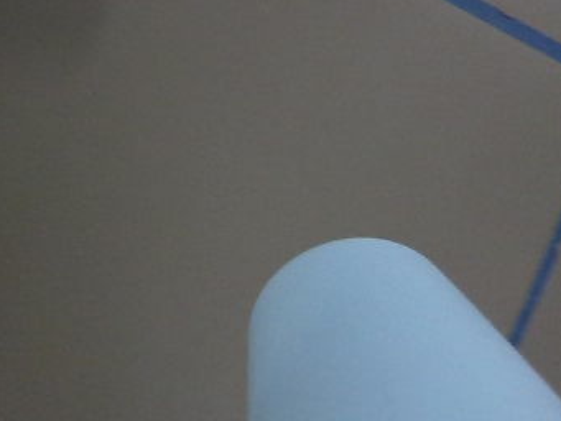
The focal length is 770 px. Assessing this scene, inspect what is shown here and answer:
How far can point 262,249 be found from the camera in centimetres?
39.9

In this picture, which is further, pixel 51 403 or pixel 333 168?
pixel 333 168

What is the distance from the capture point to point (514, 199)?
0.456 meters

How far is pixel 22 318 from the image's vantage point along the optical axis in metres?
0.356

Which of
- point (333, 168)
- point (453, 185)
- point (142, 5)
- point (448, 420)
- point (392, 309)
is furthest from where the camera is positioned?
point (453, 185)

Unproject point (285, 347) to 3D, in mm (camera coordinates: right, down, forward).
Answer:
(1, 29, 164)

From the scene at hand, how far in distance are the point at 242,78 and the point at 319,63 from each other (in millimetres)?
43

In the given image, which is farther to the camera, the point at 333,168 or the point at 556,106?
the point at 556,106

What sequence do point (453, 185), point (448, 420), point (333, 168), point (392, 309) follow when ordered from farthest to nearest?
point (453, 185), point (333, 168), point (392, 309), point (448, 420)

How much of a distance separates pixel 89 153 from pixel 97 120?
16mm

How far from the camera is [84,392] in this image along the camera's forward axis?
1.228 ft

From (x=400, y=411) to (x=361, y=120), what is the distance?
29.0cm

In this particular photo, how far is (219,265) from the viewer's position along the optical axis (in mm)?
391

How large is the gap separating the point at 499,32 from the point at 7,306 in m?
0.300

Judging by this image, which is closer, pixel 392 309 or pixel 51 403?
pixel 392 309

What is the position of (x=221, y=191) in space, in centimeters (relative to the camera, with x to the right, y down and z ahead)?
(-3.0, -1.0, 38.5)

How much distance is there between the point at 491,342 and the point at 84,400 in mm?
265

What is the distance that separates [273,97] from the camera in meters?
0.388

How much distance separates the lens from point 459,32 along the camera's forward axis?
0.424 metres

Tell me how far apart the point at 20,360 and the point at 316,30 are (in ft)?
0.719

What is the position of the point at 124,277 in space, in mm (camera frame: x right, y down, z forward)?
(-76, 33, 372)

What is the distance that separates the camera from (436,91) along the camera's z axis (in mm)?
424

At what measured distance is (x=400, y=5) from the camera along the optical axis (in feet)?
1.336
